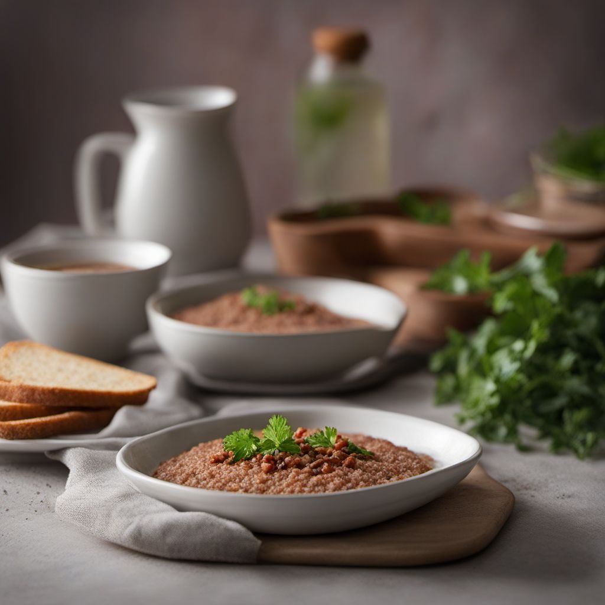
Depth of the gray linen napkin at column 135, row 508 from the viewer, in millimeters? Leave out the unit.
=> 851
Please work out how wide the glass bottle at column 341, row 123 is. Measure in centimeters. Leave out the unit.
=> 10.6
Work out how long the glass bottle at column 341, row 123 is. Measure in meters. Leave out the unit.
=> 0.192
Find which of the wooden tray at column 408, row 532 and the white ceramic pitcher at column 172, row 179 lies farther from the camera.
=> white ceramic pitcher
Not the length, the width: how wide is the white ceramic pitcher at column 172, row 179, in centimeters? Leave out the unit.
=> 16.8
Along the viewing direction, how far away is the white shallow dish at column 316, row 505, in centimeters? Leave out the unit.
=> 80.9
